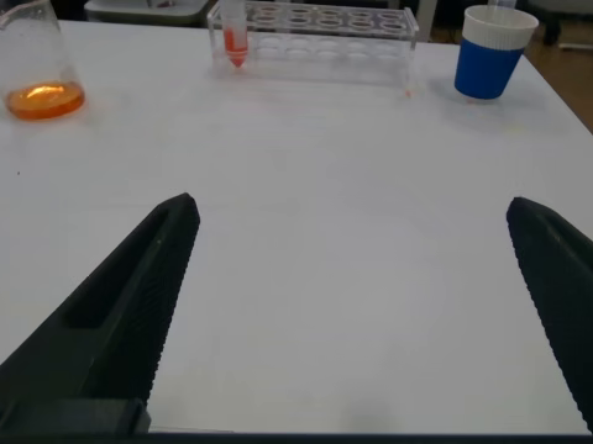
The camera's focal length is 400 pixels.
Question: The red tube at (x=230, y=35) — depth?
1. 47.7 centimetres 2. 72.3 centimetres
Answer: 1.

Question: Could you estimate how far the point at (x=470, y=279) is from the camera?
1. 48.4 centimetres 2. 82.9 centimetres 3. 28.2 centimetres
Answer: 3.

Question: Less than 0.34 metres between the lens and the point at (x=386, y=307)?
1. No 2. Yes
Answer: 2.

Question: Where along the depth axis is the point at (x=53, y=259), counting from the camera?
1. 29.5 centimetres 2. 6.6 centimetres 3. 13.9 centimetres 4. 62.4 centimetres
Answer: 1.

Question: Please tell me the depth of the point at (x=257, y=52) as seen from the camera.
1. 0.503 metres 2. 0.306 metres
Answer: 1.

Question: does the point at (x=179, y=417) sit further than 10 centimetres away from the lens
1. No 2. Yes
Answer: 2.

